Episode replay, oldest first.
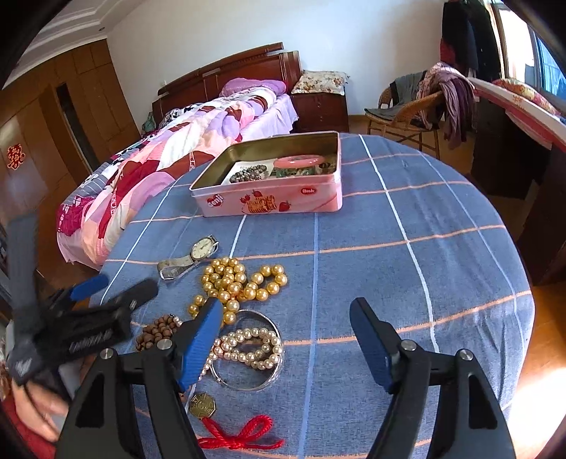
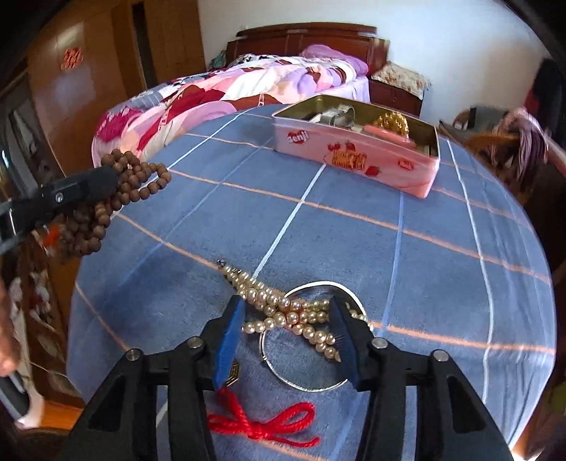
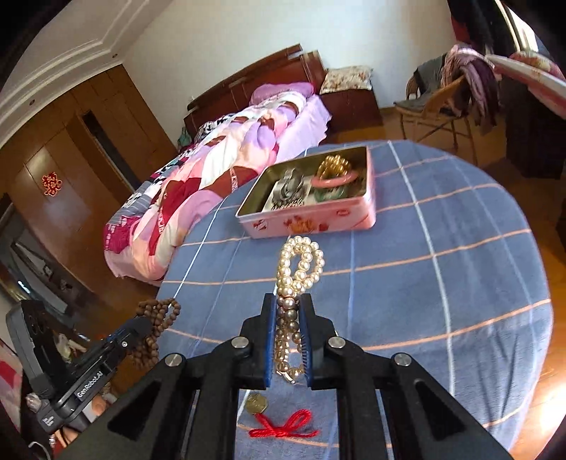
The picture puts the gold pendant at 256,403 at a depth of 16.2 centimeters.
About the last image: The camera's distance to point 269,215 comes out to 29.4 centimeters.
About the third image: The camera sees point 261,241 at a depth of 33.0 centimeters.
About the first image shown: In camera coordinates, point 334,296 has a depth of 17.0 centimeters.
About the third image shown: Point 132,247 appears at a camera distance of 92.8 centimeters.
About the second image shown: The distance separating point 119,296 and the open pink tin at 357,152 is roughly 25.3 centimeters.
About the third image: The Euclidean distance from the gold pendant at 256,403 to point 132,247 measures 108.9 centimeters.
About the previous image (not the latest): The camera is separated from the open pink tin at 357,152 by 20.2 centimeters.
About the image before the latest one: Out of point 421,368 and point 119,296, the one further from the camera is point 119,296.
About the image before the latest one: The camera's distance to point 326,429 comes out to 8.0 centimeters.
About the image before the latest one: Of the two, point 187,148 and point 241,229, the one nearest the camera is point 241,229.
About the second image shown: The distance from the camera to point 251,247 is 16.2 centimeters.
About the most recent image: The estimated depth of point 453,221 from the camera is 19.7 centimeters.
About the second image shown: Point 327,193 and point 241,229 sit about 8.7 centimeters from each other.
